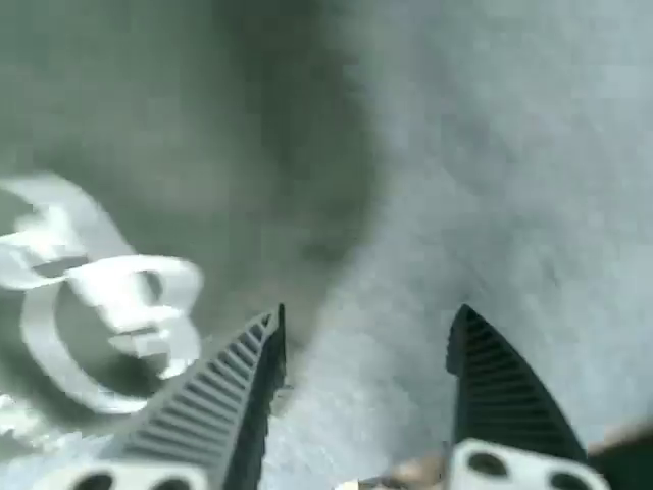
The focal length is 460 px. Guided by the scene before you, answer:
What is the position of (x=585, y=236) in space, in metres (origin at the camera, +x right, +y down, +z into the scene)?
(0.111, -0.004, 0.197)

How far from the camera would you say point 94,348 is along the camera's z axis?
20.8 centimetres

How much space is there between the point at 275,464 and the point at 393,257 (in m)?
0.134

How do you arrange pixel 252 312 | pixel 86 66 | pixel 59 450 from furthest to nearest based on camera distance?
pixel 59 450, pixel 252 312, pixel 86 66

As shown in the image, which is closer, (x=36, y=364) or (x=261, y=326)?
(x=261, y=326)

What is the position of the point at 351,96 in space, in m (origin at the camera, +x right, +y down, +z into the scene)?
(0.010, -0.055, 0.169)

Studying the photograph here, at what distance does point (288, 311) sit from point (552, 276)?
11.8 cm

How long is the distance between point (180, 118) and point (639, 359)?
240mm

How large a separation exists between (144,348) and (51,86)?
0.372ft

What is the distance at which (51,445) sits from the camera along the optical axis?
0.232m

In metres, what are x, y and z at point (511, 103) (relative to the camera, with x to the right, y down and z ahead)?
(0.070, -0.053, 0.173)

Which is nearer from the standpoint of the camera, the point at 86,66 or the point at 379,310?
the point at 86,66

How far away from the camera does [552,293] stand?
0.209 meters

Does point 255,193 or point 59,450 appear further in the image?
point 59,450

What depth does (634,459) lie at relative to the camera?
0.262 meters

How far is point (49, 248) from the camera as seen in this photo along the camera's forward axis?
187 mm

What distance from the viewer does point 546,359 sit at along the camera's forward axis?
0.225 meters

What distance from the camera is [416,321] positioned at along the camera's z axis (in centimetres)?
21.1

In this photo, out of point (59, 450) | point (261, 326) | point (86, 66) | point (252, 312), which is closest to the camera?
point (261, 326)

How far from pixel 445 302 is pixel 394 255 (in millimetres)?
35

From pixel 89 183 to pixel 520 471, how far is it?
0.559 ft

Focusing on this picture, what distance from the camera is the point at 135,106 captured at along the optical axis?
16.7 centimetres

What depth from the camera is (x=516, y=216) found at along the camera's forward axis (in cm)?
19.1
